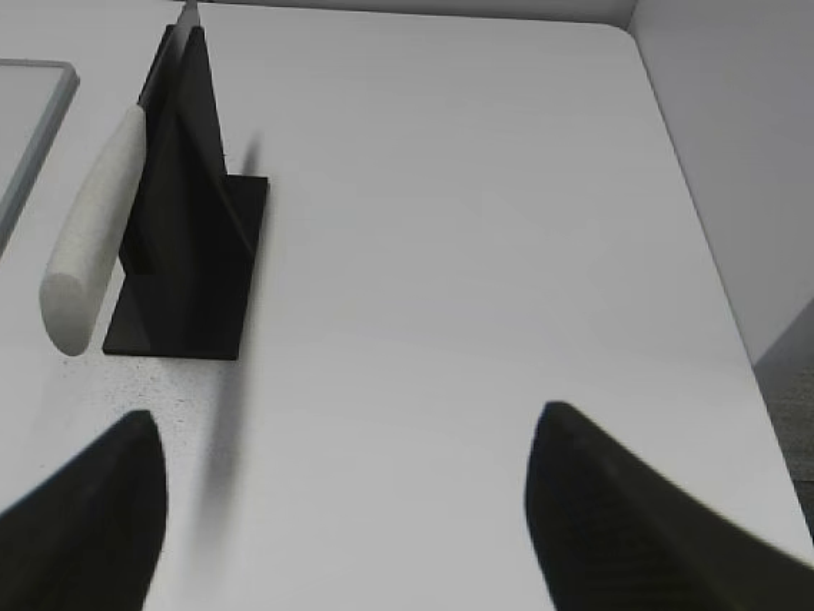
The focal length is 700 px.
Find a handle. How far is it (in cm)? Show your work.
Pixel: (92, 243)
Endpoints: (67, 219), (121, 236)
Size in the image = sqrt((121 - 67)**2 + (236 - 219)**2) = 57 px
Physical size ~ 2.1 cm
Depth = focal length * physical size / size in the image = 700 * 2.1 / 57 = 25.8 cm
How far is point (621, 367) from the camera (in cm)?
41.7
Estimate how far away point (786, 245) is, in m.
0.40
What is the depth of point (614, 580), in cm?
8.8
